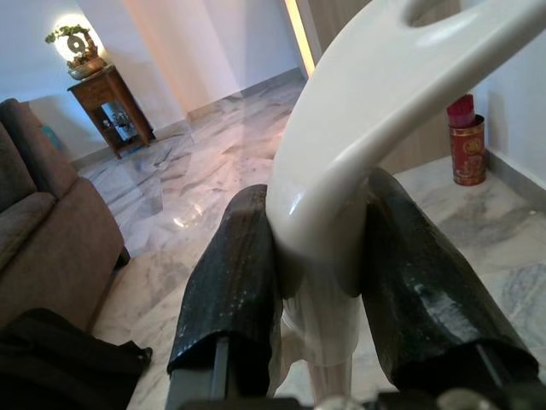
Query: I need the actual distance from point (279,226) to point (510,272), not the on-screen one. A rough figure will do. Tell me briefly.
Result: ~42 inches
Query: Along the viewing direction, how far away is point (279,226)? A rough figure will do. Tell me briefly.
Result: The camera is 3 inches from point (279,226).
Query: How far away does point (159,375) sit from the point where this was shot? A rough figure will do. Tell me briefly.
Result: I'd say 42 inches.
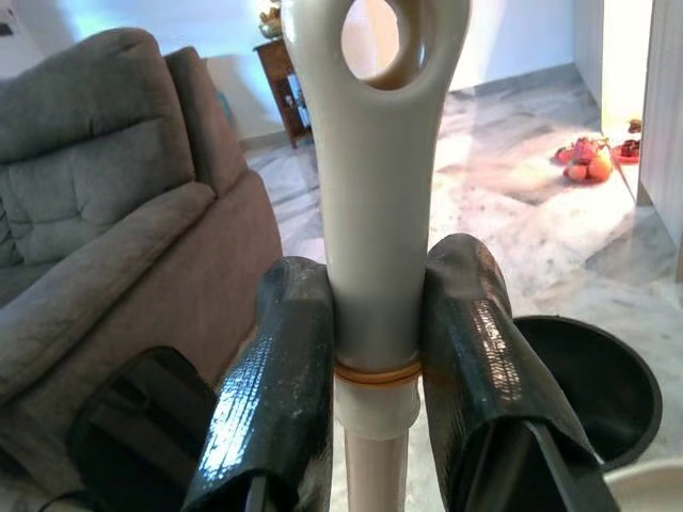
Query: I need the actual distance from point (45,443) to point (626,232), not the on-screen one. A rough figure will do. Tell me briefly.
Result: ~59 inches
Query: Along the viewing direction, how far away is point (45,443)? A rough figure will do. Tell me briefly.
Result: The camera is 32 inches from point (45,443).
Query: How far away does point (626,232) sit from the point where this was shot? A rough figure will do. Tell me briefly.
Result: I'd say 50 inches.
